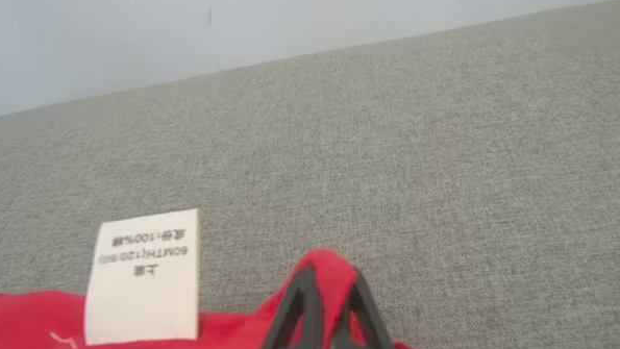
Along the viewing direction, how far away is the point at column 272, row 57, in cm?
Roughly 54.2 cm.
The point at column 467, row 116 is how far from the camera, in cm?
Approximately 24.7 cm.
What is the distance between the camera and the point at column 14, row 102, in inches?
The camera is 23.4 in from the point at column 14, row 102.
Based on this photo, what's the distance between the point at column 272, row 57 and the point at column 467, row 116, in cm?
They're about 32.9 cm apart.
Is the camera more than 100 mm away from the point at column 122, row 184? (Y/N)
Y
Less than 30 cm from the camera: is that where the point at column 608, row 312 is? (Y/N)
Y
